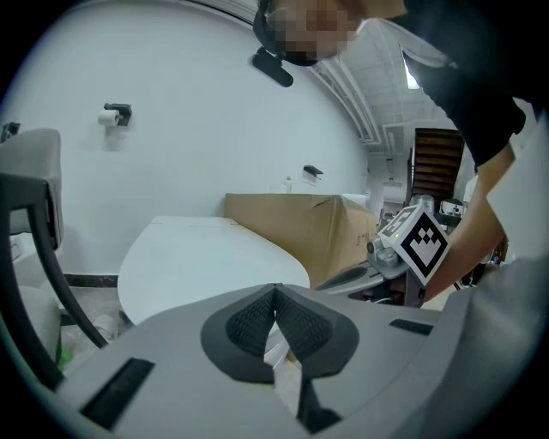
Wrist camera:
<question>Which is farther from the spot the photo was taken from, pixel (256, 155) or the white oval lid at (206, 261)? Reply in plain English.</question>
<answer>Pixel (256, 155) is the farther one.</answer>
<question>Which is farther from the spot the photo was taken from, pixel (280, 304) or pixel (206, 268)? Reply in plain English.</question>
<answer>Pixel (206, 268) is the farther one.</answer>
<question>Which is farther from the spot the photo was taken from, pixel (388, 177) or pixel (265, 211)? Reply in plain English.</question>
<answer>Pixel (388, 177) is the farther one.</answer>
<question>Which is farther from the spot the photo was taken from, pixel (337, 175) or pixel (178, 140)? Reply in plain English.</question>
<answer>Pixel (337, 175) is the farther one.</answer>
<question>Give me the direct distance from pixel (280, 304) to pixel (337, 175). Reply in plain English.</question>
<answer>Looks like 2293 mm.</answer>
